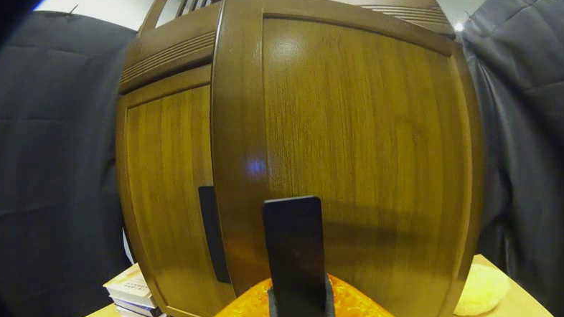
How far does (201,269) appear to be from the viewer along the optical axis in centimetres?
31.1

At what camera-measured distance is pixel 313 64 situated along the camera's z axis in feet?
0.54

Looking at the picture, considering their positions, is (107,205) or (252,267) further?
(107,205)

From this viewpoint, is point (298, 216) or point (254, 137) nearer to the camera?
point (298, 216)

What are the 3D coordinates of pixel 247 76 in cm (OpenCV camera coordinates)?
(-2.5, -6.6, 15.2)

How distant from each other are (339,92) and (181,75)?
25.0 cm

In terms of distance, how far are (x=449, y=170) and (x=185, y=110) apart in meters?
0.34

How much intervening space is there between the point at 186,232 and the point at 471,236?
397 millimetres

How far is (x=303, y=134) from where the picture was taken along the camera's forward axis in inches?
6.44

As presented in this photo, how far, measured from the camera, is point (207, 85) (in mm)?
290

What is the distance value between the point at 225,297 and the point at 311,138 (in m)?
0.33

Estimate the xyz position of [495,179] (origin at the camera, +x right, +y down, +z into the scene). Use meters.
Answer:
(0.973, 0.080, 0.719)

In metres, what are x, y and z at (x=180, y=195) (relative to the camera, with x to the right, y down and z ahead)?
(-0.149, 0.057, 0.309)

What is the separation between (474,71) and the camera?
2.761 ft

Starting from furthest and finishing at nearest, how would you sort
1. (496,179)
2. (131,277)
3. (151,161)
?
(496,179), (131,277), (151,161)

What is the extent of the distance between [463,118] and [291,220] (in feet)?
0.76

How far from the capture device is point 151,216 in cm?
33.0

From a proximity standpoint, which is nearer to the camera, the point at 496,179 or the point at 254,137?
the point at 254,137

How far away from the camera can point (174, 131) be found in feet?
1.01

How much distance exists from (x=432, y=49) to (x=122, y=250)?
3.849ft

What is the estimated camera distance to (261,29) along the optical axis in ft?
0.50

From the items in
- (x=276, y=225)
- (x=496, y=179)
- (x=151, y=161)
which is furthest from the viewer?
(x=496, y=179)

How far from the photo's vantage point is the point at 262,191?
6.03 inches
